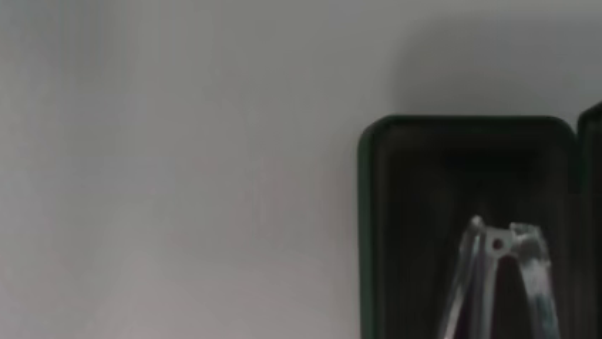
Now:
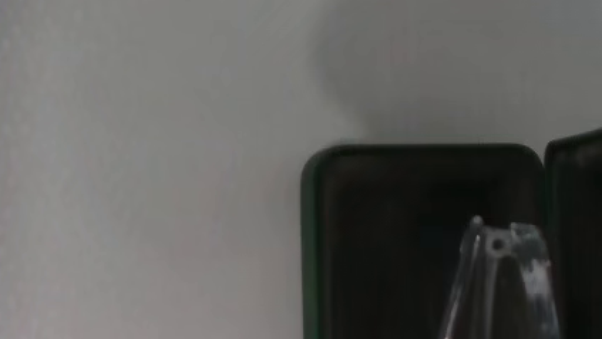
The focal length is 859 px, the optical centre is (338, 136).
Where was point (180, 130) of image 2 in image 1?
[252, 102]
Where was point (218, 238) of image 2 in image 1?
[284, 198]
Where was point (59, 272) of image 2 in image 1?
[148, 223]
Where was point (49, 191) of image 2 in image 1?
[140, 153]
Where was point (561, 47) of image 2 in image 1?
[596, 33]
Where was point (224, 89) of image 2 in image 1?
[290, 67]
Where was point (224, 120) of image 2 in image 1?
[290, 94]
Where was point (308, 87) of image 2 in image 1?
[364, 66]
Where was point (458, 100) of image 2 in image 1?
[501, 79]
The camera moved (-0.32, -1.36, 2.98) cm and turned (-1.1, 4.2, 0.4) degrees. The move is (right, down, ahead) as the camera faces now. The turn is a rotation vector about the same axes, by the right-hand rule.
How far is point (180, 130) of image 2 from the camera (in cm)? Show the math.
Match in image 1: (252, 102)
Lens distortion: small
Corrected for the turn = (252, 102) rotated by (1.1, -4.2, -0.4) degrees = (187, 86)
Parallax in y = 86 - 130 = -44 px
Pixels from centre = 86 - 136 = -50 px
Depth = (focal length · move down - pixels from centre · move ahead) / parallax = (859 · (-1.36) - (-50) · 2.98) / (-44) = (-1168.24 - (-149)) / (-44) = -1019.24 / (-44) = 23.2 cm
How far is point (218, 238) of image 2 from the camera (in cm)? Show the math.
Match in image 1: (284, 198)
Lens distortion: small
Corrected for the turn = (284, 198) rotated by (1.1, -4.2, -0.4) degrees = (221, 182)
Parallax in y = 182 - 238 = -56 px
Pixels from centre = 182 - 136 = 46 px
Depth = (focal length · move down - pixels from centre · move ahead) / parallax = (859 · (-1.36) - 46 · 2.98) / (-56) = (-1168.24 - 137.08) / (-56) = -1305.32 / (-56) = 23.3 cm
